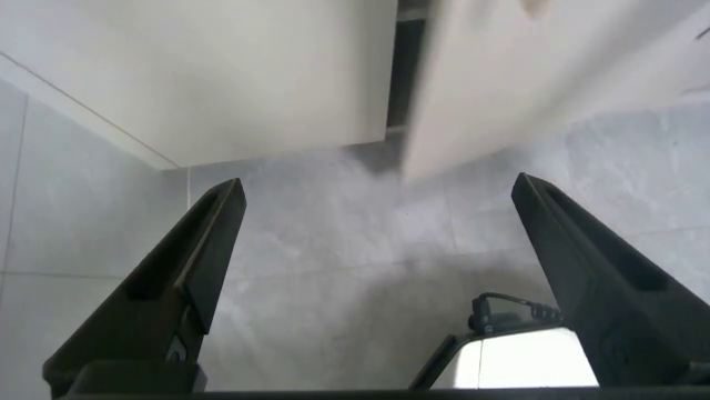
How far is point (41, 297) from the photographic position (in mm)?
398

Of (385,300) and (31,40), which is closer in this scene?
(31,40)

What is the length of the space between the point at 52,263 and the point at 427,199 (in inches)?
23.41

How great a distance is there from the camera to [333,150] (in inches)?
29.99

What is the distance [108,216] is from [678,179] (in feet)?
3.481

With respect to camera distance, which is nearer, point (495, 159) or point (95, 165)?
point (95, 165)

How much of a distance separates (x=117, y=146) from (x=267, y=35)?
1.042 ft

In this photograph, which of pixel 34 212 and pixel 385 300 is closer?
pixel 34 212

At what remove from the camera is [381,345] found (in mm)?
667

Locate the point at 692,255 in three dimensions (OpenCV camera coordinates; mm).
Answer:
(684, 102, 724)

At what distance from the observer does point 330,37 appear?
0.389 meters

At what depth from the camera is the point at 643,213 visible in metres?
0.735

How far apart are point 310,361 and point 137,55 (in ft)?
1.791

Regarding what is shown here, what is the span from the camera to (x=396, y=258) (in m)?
0.704

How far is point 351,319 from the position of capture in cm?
67.7

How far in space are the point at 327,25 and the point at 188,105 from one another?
21.4cm

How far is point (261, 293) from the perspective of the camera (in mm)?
689

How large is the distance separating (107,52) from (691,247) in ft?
3.360

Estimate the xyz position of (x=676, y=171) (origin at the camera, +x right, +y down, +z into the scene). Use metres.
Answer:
(0.685, -0.069, 0.762)

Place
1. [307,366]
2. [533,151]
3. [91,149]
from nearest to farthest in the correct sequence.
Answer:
[91,149]
[307,366]
[533,151]

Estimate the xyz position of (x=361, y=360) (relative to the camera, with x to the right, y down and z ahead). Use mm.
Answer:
(15, 284, 661)

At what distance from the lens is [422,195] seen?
2.423ft

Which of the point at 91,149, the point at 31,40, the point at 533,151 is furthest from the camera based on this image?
the point at 533,151
